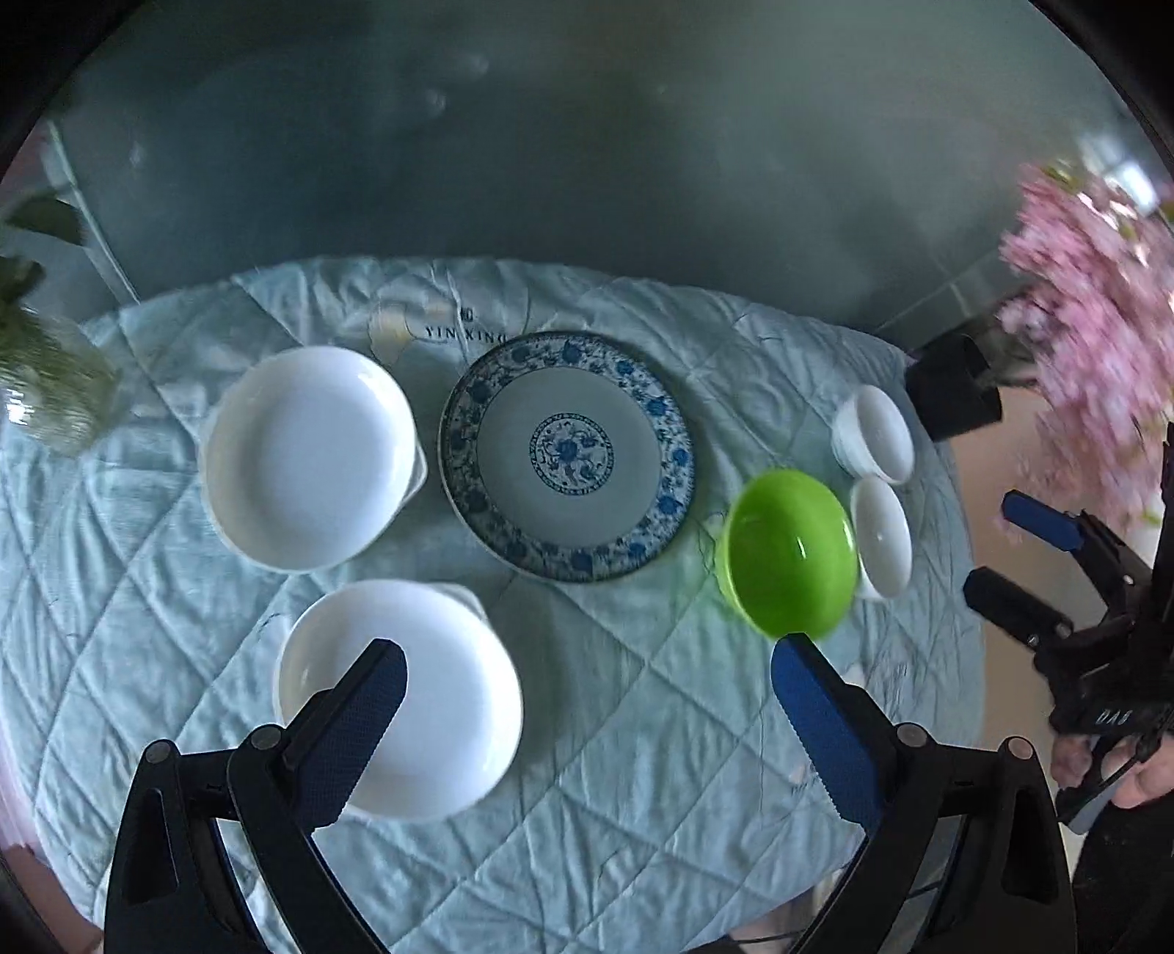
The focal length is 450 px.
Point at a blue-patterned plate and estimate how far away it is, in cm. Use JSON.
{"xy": [564, 442], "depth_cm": 34.4}
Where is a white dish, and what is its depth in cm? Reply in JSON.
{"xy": [312, 455], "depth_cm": 27.9}
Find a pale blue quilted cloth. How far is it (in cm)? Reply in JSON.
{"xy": [658, 809], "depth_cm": 31.5}
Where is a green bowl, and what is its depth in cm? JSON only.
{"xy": [784, 558], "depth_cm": 39.3}
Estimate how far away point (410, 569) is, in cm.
29.3
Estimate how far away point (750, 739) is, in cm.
35.3
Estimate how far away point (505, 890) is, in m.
0.259
